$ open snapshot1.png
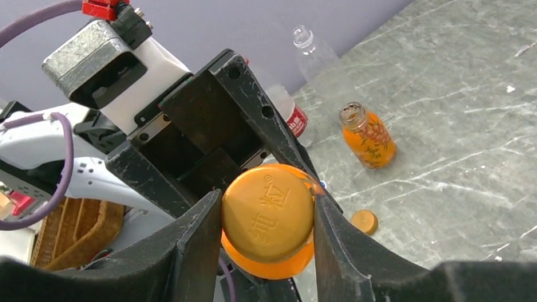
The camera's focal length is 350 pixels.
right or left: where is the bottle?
right
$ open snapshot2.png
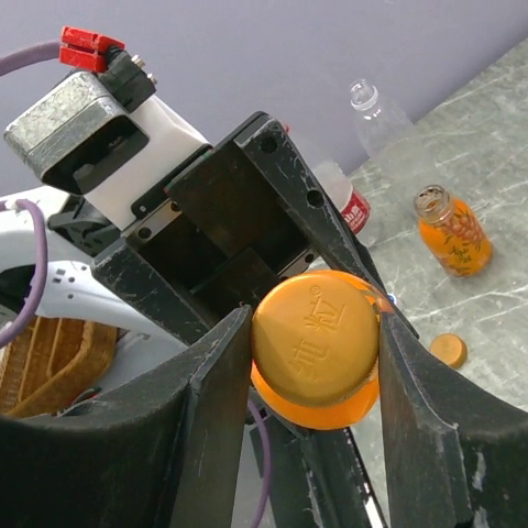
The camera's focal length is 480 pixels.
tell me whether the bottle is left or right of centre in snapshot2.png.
right
